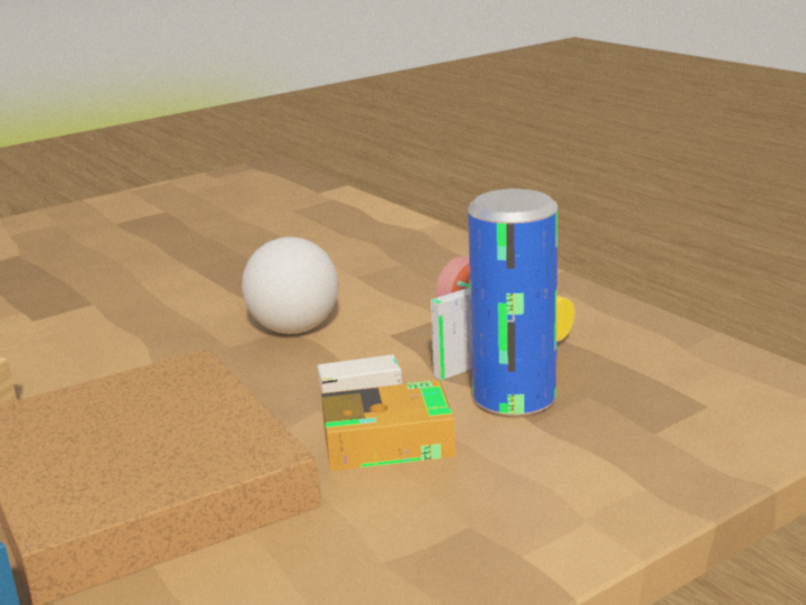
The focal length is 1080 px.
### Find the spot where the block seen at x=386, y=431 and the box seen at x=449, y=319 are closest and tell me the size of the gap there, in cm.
4.7

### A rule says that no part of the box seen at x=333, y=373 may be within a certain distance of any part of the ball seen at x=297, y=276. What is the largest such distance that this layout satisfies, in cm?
6.3

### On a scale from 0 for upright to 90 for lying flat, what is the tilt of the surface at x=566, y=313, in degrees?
0

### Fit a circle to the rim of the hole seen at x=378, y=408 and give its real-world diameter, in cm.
1.1

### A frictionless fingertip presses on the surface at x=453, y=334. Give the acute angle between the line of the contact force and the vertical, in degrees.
90

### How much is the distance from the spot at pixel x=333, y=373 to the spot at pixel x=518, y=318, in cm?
13.6

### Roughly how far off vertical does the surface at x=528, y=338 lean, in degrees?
0

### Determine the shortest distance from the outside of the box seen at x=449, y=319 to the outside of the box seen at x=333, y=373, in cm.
2.5

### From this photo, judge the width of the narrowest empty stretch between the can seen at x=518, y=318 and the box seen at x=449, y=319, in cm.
2.4

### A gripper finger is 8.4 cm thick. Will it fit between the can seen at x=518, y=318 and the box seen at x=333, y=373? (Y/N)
N

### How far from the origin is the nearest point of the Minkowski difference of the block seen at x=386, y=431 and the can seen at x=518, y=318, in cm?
2.4

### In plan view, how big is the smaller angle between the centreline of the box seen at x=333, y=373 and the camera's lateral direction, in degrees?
12

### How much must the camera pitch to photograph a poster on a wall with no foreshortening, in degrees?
23

